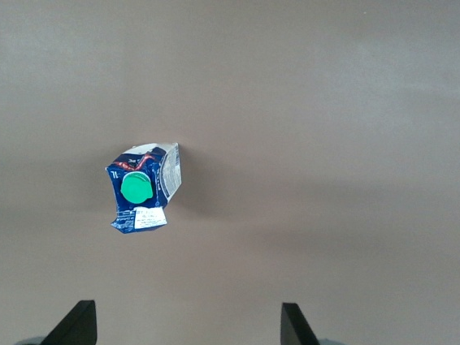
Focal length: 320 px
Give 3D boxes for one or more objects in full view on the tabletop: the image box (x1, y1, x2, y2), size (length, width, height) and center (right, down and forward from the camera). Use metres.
1. blue milk carton: [106, 143, 181, 233], [0.082, 0.063, 0.191], [-0.104, 0.004, 0.421] m

